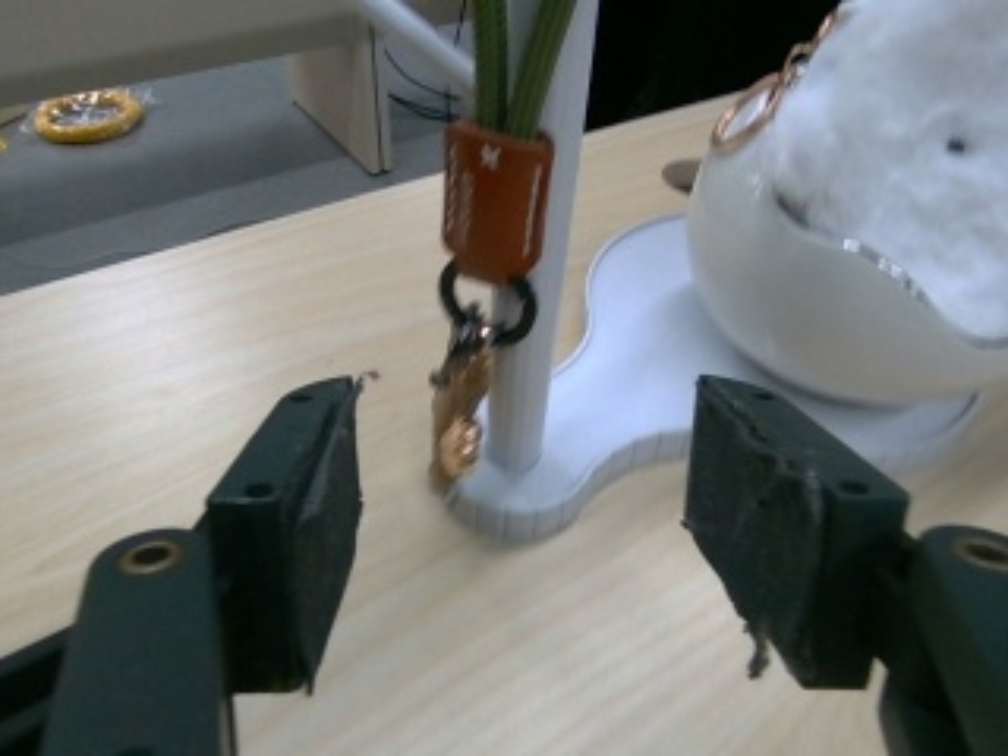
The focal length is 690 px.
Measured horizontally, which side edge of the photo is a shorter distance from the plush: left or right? Right
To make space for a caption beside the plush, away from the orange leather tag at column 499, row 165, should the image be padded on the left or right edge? Right
